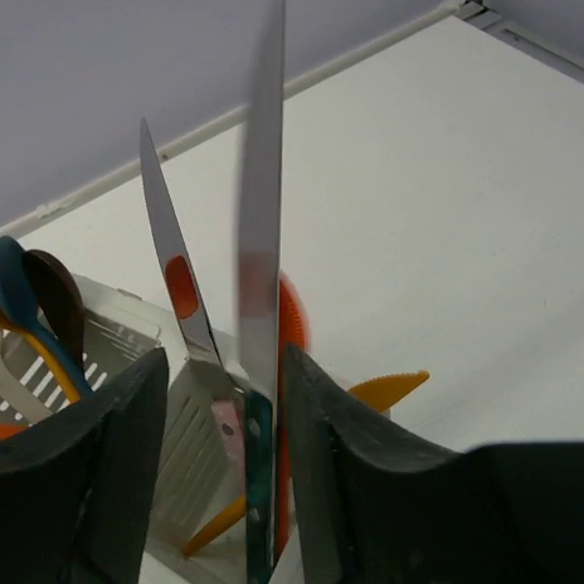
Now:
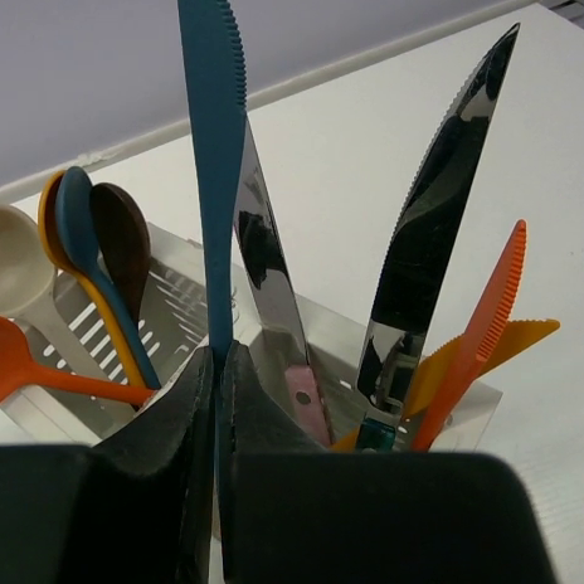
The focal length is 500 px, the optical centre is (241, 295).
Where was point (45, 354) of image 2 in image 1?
[1, 409]
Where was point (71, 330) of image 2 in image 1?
[22, 384]
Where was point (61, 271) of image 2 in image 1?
[6, 331]
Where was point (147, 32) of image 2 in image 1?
[87, 86]
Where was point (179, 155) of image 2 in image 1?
[132, 195]
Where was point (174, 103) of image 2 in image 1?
[122, 147]
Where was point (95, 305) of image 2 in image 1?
[42, 358]
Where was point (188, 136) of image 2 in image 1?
[138, 177]
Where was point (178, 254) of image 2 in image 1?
[109, 303]
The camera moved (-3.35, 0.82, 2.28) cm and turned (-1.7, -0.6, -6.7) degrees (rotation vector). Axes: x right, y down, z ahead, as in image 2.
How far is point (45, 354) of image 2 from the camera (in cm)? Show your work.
In image 1: (1, 409)
Lens distortion: small
Corrected for the turn = (1, 409) rotated by (1.7, 0.6, 6.7) degrees = (-2, 365)
Disparity in x = -2 − 45 = -47 px
Pixels from centre = -2 − 241 = -243 px
Depth = (focal length × move right − pixels from centre × move ahead) ÷ disparity = (500 × (-3.35) − (-243) × 2.28) ÷ (-47) = (-1675 − (-554.04)) ÷ (-47) = -1120.96 ÷ (-47) = 23.9 cm
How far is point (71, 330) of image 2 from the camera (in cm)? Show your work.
In image 1: (22, 384)
Lens distortion: small
Corrected for the turn = (22, 384) rotated by (1.7, 0.6, 6.7) degrees = (21, 343)
Disparity in x = 21 − 71 = -50 px
Pixels from centre = 21 − 241 = -220 px
Depth = (focal length × move right − pixels from centre × move ahead) ÷ disparity = (500 × (-3.35) − (-220) × 2.28) ÷ (-50) = (-1675 − (-501.6)) ÷ (-50) = -1173.4 ÷ (-50) = 23.5 cm
